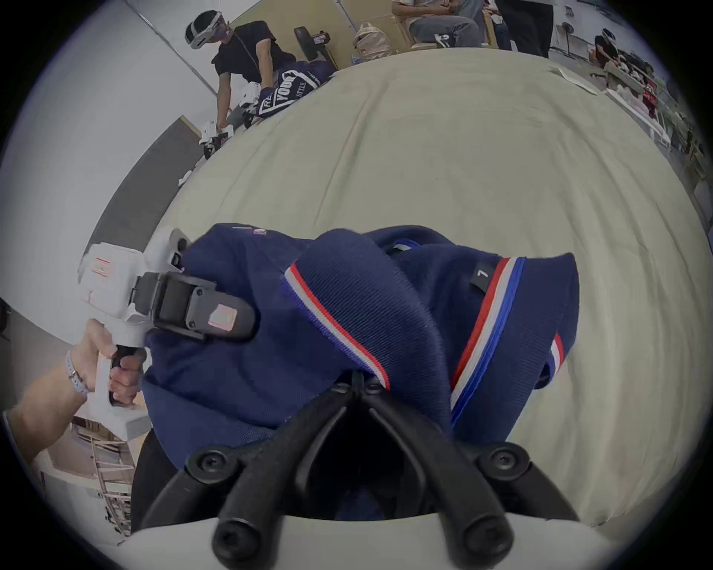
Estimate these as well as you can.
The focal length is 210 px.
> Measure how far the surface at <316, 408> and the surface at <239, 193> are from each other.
35.6 cm.
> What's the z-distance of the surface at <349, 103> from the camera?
29.4 cm.
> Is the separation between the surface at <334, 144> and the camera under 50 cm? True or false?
True.
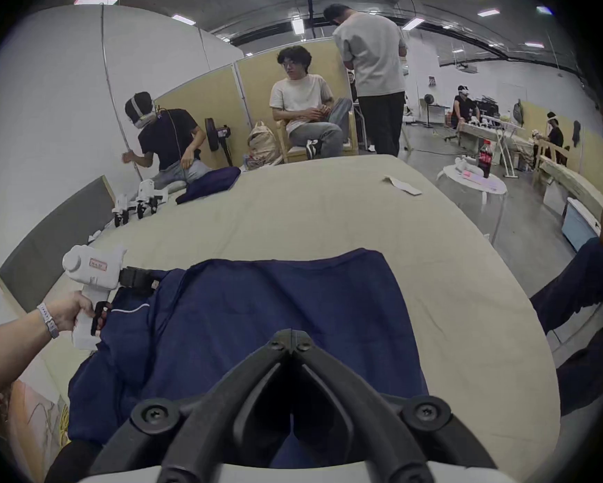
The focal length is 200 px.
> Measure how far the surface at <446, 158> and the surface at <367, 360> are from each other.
324.8 cm.
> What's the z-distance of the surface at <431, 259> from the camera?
29.6 cm.
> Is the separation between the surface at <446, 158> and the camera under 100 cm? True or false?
False.
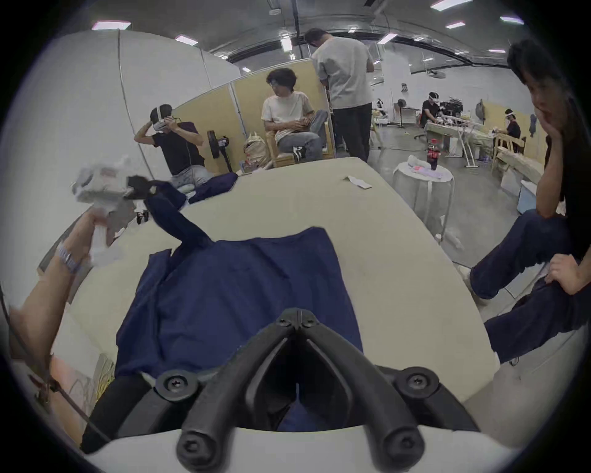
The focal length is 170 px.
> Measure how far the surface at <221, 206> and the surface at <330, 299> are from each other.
66.9 cm.
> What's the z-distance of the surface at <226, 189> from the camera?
91.4 cm.
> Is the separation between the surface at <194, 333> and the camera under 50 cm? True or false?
True.
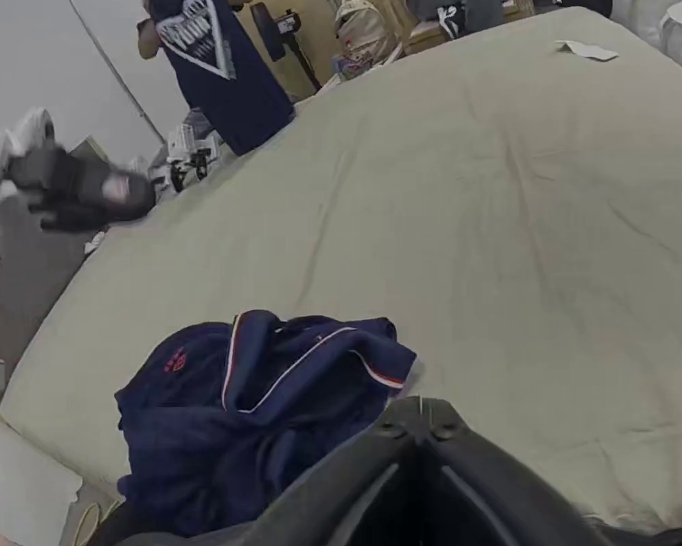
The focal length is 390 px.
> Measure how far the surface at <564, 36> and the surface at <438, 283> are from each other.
70.8 cm.
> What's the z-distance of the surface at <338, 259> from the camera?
48.6 cm.
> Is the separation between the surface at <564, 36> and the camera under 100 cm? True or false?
True.
